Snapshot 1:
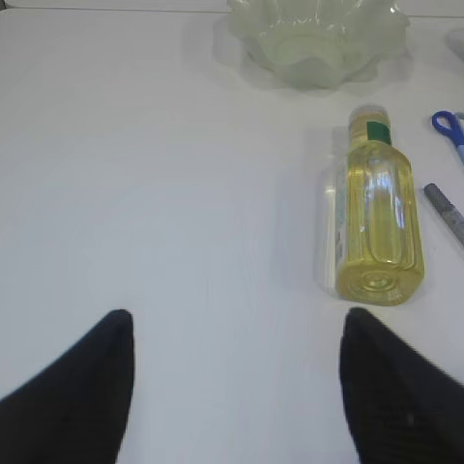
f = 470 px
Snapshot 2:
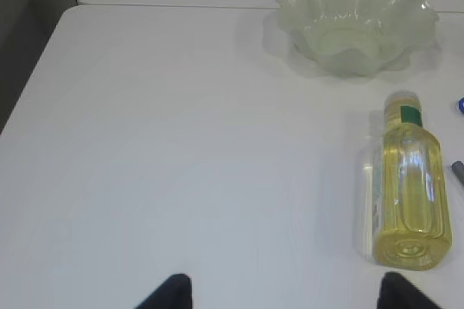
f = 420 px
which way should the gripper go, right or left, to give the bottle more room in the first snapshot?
left
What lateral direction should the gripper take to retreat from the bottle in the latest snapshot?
left
